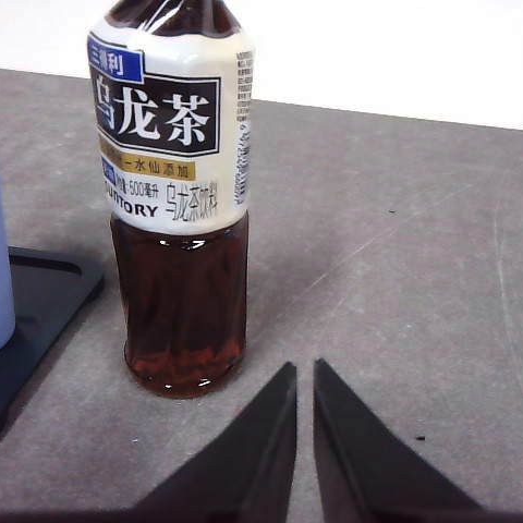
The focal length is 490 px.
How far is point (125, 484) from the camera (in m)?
0.21
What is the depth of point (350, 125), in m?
0.63
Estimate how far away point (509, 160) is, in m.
0.58
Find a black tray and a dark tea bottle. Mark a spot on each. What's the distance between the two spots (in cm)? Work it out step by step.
Black tray: at (52, 283), depth ~ 31.2 cm
Dark tea bottle: at (171, 60), depth ~ 16.1 cm
Gap in the image plane ~ 14.0 cm
Depth gap = 31.2 - 16.1 = 15.1 cm
Distance = sqrt(gap in the image plane**2 + depth gap**2) = sqrt(14.0**2 + 15.1**2) = 20.6 cm
